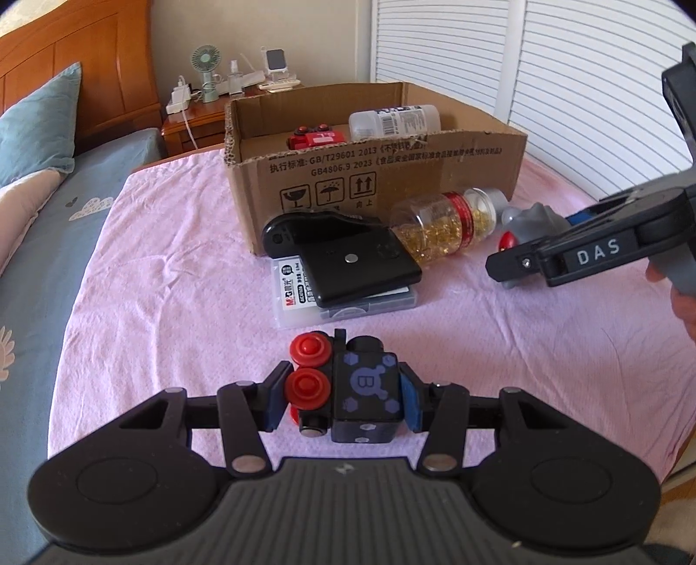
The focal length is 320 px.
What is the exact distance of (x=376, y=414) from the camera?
121 millimetres

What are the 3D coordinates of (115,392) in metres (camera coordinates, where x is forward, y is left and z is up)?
(0.155, 0.140, -0.061)

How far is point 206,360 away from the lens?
0.17m

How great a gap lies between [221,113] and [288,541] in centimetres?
95.2

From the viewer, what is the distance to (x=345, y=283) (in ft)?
0.62

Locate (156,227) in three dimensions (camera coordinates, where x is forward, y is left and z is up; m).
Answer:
(0.269, 0.179, 0.061)

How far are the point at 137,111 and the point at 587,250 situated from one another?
1.16 meters

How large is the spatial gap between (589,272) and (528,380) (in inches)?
3.26

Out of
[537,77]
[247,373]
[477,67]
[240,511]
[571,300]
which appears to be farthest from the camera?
[477,67]

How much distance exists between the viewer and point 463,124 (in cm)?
31.1

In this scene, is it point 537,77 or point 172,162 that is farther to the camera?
point 537,77

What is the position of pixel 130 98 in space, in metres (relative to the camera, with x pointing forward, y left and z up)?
(0.732, 0.688, 0.621)

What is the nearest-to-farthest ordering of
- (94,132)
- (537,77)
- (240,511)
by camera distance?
(240,511) < (537,77) < (94,132)

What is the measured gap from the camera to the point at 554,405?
0.15m

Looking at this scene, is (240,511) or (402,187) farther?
(402,187)

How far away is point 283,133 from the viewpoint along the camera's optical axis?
1.282 ft

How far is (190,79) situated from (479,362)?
4.175 ft

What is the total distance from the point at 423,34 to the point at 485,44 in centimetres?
29.7

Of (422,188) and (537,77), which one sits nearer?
(422,188)

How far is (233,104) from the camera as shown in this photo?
0.34 meters

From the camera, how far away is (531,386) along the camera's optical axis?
15.8cm

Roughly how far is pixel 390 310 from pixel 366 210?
0.270ft

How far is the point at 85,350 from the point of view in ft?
0.57
